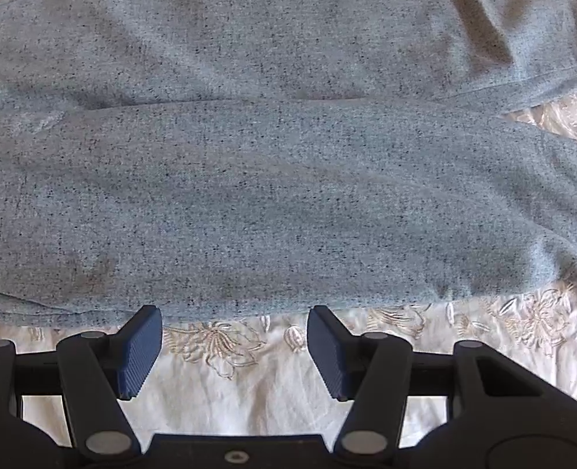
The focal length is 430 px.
does the point at column 408, row 254 exceed 60 centimetres in distance from the camera
Options: Yes | No
Answer: No
Give me the depth of the point at column 364, row 458.
Options: 3.4 centimetres | 6.0 centimetres
Answer: 6.0 centimetres
Give me the range from the camera to the point at column 294, row 51.
Options: 37.9 centimetres | 63.8 centimetres
Answer: 37.9 centimetres
From the camera's point of view, is the point at column 65, row 372 more than 16 centimetres away?
Options: No | Yes
Answer: No
